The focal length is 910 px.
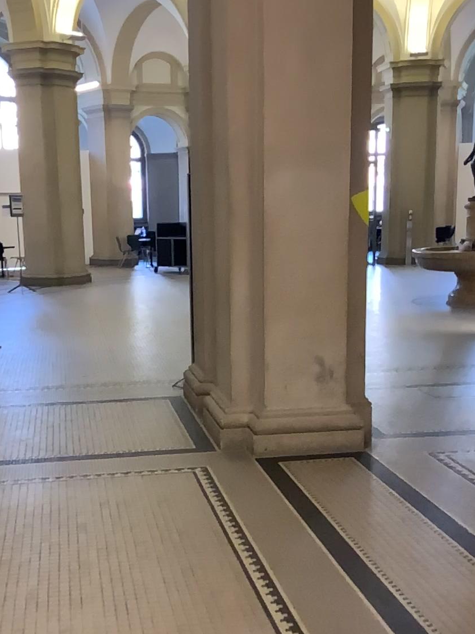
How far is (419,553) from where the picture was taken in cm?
399

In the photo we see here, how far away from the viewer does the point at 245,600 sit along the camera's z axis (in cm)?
351

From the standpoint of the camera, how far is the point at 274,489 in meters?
4.89

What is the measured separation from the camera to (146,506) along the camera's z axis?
15.1ft

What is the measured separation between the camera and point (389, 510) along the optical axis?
4548 millimetres
